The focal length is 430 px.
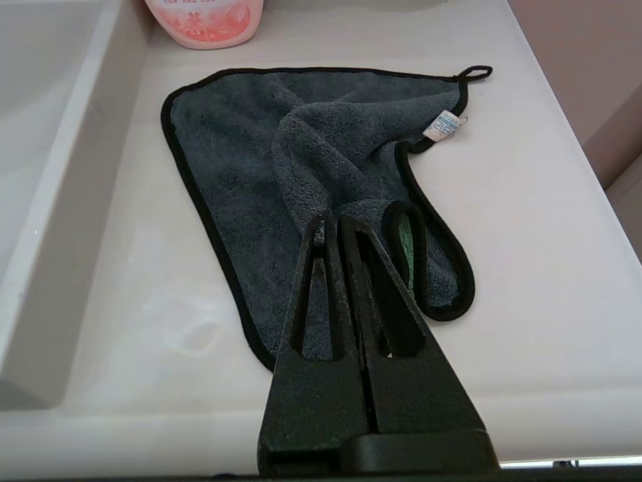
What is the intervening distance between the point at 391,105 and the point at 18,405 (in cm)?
31.2

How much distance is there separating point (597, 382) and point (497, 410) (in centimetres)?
6.3

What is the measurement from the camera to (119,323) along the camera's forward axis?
275 millimetres

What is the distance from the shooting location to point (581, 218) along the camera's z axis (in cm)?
30.6

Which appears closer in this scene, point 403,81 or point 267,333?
point 267,333

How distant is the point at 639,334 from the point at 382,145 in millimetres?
206

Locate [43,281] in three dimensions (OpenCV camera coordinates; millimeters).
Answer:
(-162, 24, 245)

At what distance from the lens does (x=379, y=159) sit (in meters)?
0.32

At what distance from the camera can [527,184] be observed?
32.1 cm

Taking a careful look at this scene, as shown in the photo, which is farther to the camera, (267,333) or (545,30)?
(545,30)

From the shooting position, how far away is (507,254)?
293 millimetres

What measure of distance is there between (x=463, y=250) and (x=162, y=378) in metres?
0.21

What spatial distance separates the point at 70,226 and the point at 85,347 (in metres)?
0.08

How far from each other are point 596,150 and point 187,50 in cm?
62.7

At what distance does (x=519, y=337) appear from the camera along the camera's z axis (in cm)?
26.6

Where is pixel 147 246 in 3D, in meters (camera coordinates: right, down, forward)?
(-0.124, 0.004, 0.304)

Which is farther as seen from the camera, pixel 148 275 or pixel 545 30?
pixel 545 30

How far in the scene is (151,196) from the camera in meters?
0.32

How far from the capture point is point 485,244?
0.30 metres

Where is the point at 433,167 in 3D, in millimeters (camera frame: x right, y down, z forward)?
(85, -56, 329)

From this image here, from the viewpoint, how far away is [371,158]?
32.2cm
